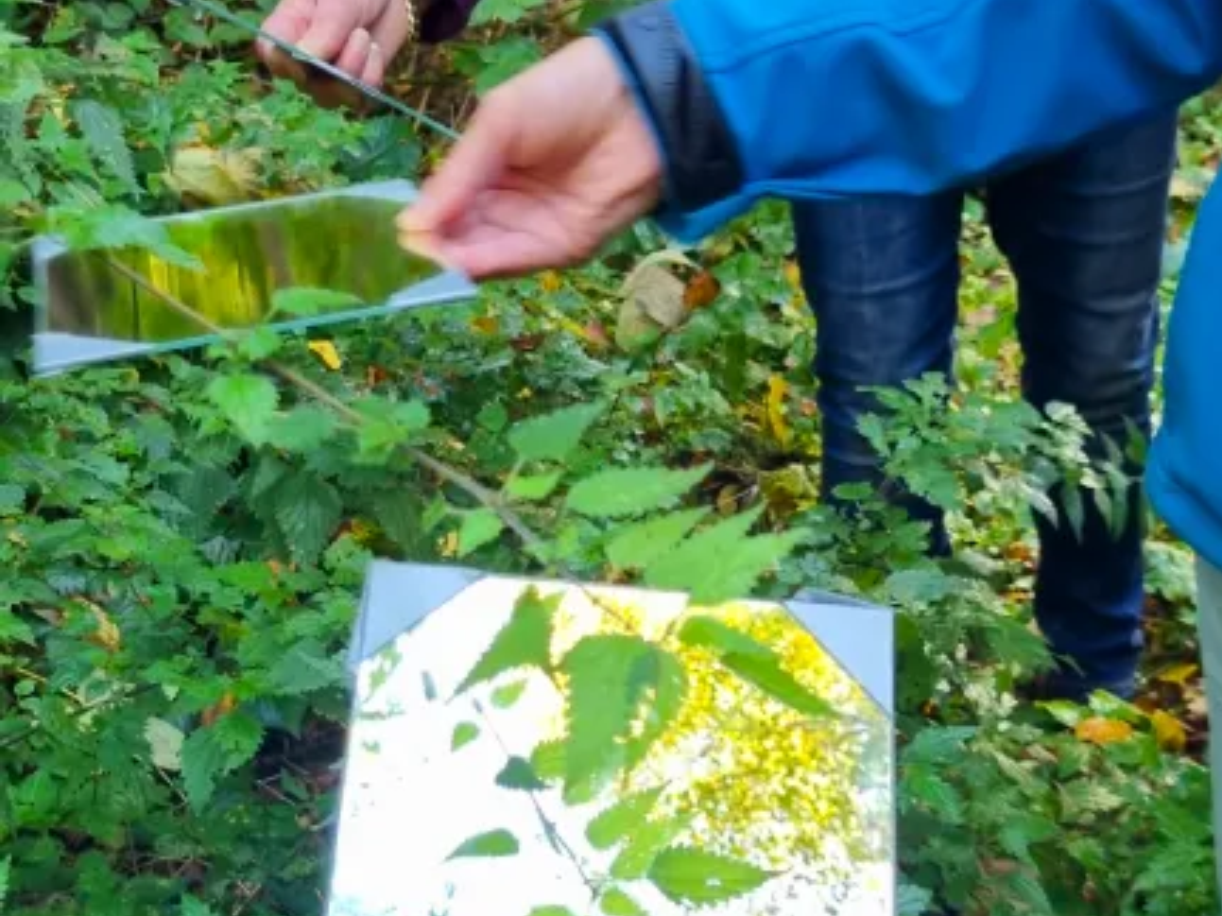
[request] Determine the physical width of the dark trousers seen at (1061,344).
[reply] approx. 1.3 feet
